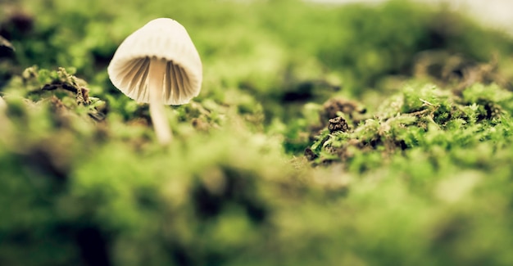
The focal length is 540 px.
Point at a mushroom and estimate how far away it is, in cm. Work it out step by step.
Pixel: (158, 70)
Edge pixels: (153, 20), (165, 142)
Size in the image = sqrt((165 - 153)^2 + (142 - 20)^2) = 123 px
True size ≈ 2.5 cm
Distance from the camera = focal length * true size / size in the image = 540 * 2.5 / 123 = 11.0 cm
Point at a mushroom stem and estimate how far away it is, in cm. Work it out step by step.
Pixel: (158, 100)
Edge pixels: (154, 56), (162, 144)
Size in the image = sqrt((162 - 154)^2 + (144 - 56)^2) = 88 px
True size ≈ 1.8 cm
Distance from the camera = focal length * true size / size in the image = 540 * 1.8 / 88 = 11.0 cm
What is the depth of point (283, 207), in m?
0.084
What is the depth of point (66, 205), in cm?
8.1
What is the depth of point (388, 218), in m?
0.081
